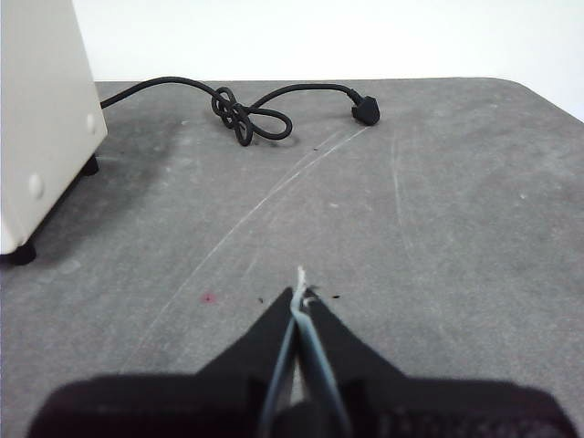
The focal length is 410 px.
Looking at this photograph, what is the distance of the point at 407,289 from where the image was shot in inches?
11.31

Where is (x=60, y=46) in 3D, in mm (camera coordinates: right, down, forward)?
(-192, -139, 333)

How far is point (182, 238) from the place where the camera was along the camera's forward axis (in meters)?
0.34

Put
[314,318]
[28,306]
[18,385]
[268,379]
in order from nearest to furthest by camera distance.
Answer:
[268,379] → [314,318] → [18,385] → [28,306]

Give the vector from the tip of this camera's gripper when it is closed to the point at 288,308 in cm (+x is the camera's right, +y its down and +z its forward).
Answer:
(-0.3, -0.2, -2.5)

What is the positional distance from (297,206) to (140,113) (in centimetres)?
31.5

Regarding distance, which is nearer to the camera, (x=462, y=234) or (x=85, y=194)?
(x=462, y=234)

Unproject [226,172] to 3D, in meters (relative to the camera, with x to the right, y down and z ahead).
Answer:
(-0.076, -0.047, 0.429)

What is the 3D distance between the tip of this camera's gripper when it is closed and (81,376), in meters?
0.17

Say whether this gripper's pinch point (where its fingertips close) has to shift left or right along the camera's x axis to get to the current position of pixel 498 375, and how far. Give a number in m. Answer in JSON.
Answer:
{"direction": "right", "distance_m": 0.112}

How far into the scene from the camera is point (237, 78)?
2.282ft

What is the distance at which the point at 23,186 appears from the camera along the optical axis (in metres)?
0.28

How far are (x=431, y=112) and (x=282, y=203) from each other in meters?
0.30

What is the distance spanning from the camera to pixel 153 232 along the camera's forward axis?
34.2cm

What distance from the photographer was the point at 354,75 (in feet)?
2.28

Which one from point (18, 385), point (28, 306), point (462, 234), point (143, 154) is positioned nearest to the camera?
point (18, 385)

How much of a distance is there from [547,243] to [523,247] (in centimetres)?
2.4

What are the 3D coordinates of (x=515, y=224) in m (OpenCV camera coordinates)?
(0.183, 0.005, 0.351)

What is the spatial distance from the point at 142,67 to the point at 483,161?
549 mm

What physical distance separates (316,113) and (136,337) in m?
0.40

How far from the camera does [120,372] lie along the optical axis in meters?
0.23

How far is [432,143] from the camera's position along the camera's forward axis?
485 mm

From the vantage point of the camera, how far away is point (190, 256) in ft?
1.04

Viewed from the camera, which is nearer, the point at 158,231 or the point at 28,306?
the point at 28,306

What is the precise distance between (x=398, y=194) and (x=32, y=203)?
30.0cm

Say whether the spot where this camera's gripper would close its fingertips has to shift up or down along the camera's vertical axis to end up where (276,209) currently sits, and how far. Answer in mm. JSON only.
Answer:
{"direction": "up", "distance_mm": 33}

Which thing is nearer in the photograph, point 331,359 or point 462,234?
point 331,359
